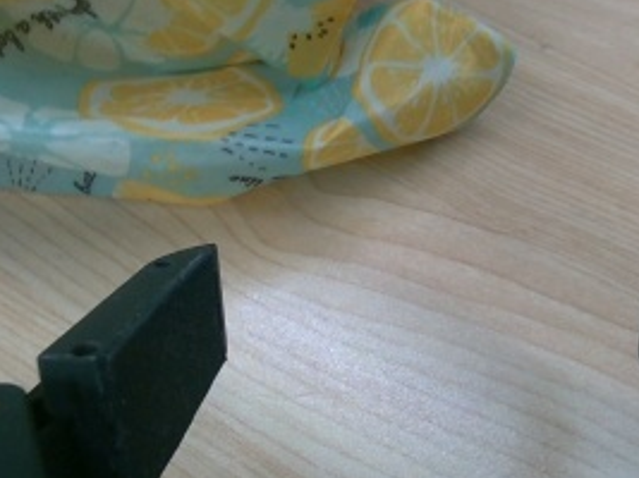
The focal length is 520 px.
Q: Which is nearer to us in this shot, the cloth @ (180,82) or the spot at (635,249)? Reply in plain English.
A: The spot at (635,249).
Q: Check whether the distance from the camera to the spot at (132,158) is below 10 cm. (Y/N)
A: N
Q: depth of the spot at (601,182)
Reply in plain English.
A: Around 15.5 cm.
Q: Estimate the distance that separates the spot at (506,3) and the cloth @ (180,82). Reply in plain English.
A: Close to 12.9 cm.
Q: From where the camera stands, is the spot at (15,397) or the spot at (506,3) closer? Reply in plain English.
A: It looks like the spot at (15,397) is nearer.
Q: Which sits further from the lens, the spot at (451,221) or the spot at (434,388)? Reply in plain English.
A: My answer is the spot at (451,221).
